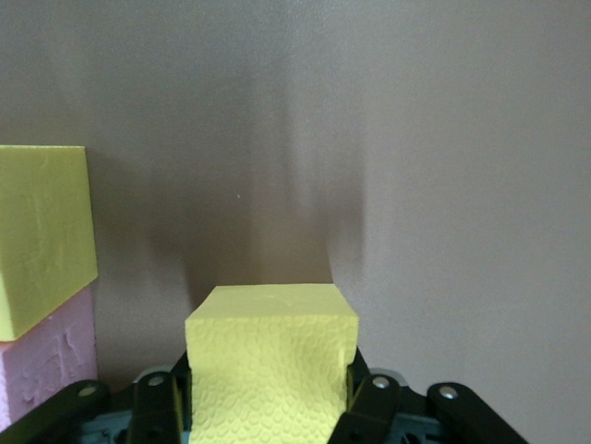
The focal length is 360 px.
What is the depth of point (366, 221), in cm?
17.9
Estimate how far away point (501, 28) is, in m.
0.165
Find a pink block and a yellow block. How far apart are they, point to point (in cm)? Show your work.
Pink block: at (52, 356), depth ≈ 14.6 cm
Yellow block: at (48, 258), depth ≈ 13.6 cm
Gap across the image ≈ 4.2 cm
Depth gap = 14.6 − 13.6 = 1.0 cm
Distance = √(gap across the image² + depth gap²) = √(4.2² + 1.0²) = 4.3 cm
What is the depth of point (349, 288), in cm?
18.6
